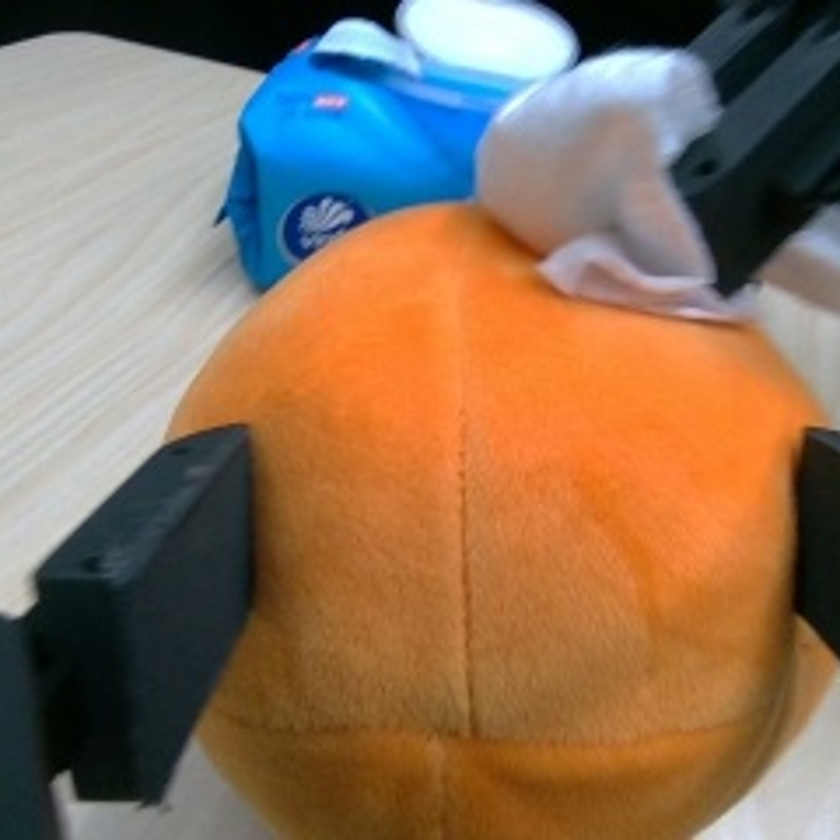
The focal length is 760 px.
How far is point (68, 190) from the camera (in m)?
0.357
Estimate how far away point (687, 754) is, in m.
0.081
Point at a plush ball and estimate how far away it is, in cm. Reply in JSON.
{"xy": [530, 666], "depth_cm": 7.7}
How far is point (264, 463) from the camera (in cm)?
8.7
